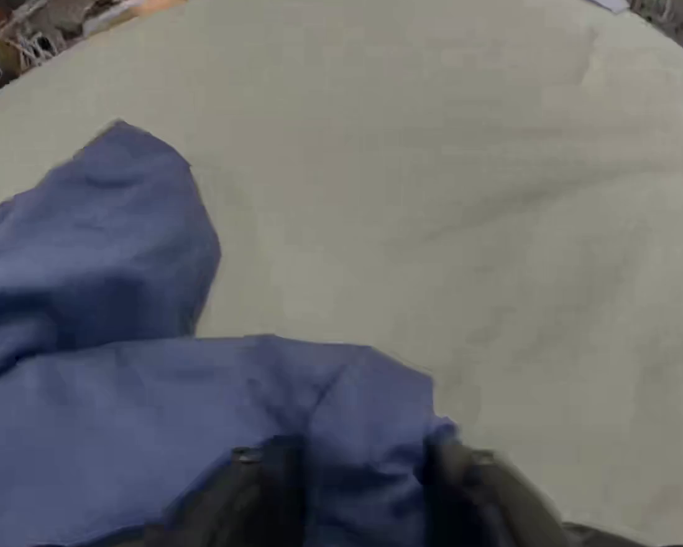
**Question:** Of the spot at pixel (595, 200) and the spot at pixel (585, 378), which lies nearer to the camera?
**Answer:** spot at pixel (585, 378)

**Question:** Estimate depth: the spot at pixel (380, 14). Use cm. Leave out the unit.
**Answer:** 29.7

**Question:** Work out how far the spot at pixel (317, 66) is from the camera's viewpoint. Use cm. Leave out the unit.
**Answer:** 23.6

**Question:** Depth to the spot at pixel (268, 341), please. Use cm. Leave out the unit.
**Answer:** 10.1

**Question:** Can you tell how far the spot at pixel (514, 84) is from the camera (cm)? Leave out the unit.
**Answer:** 20.5

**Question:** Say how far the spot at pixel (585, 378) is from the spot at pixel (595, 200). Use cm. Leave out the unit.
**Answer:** 9.5

